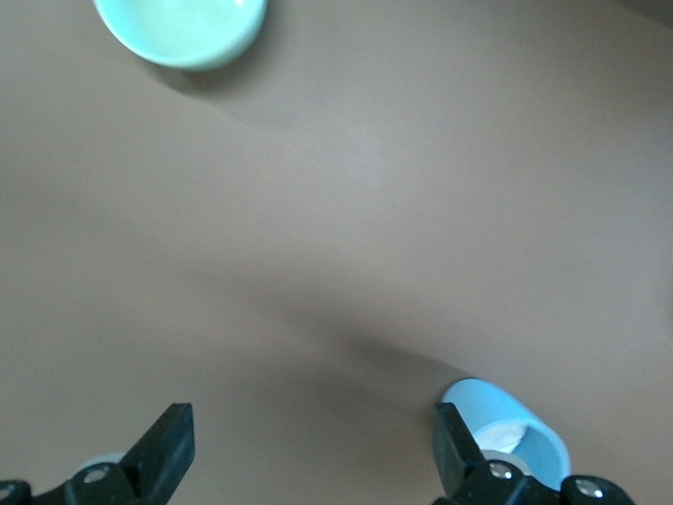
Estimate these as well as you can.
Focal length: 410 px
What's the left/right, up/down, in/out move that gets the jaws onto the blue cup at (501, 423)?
Right 13.0 centimeters, down 7.4 centimeters and forward 13.2 centimeters
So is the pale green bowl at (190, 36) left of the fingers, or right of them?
Left
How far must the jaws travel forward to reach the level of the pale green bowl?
20.7 centimeters
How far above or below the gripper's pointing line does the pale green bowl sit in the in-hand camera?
Up 23.6 centimeters
